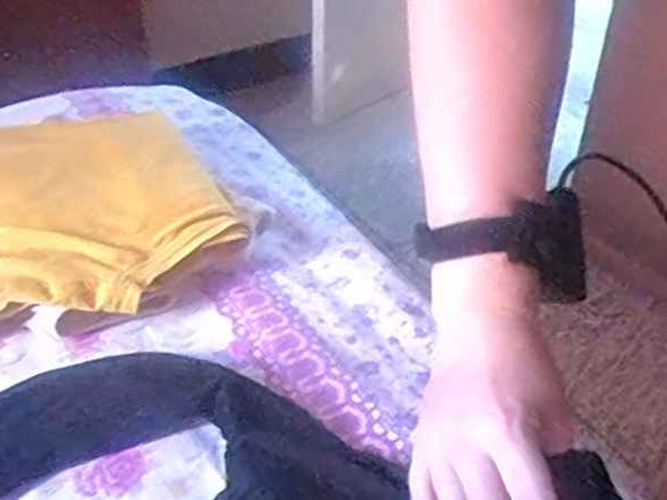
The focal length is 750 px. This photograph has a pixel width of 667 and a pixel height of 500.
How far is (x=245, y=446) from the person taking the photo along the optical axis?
528mm

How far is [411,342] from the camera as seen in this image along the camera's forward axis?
2.090ft

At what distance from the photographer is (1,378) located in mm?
585

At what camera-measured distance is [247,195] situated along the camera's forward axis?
31.55 inches

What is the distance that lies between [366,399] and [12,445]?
0.256m

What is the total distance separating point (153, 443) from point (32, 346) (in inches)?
5.91

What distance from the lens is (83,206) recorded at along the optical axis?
27.06 inches

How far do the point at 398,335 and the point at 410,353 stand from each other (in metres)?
0.024

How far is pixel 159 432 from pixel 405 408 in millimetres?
181

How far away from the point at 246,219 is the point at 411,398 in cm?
25.4

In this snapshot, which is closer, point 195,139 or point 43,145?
point 43,145

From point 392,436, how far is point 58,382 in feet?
0.825

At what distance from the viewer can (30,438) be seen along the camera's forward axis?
523 mm

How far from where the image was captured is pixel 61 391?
55.1 cm

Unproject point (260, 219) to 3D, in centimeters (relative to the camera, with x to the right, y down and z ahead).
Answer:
(-7.2, -3.1, 74.4)

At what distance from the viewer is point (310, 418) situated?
55.3cm

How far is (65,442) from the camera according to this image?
1.729 ft

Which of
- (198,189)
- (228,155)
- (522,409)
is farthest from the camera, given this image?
(228,155)

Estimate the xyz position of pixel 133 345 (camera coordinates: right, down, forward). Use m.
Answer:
(-0.165, 0.079, 0.614)

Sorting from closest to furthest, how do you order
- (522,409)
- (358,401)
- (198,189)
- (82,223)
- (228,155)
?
(522,409) < (358,401) < (82,223) < (198,189) < (228,155)

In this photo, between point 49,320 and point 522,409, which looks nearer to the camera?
point 522,409

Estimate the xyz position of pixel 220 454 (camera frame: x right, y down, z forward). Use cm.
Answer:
(-7.9, 14.3, 52.4)

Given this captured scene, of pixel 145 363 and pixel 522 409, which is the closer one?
pixel 522 409
